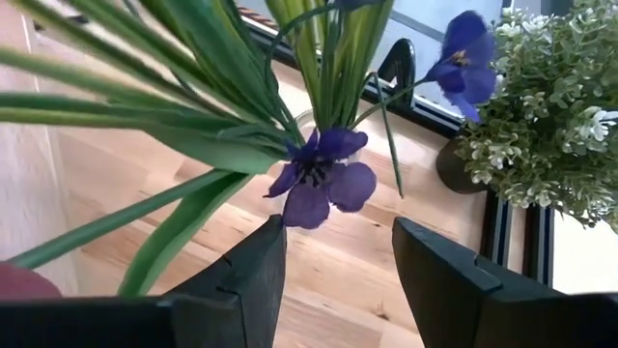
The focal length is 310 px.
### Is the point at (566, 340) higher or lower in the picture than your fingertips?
lower

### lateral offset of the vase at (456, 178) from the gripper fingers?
right: 148 millimeters

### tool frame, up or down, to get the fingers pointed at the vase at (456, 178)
down

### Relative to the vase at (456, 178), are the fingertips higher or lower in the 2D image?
lower

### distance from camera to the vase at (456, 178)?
about 351 millimeters

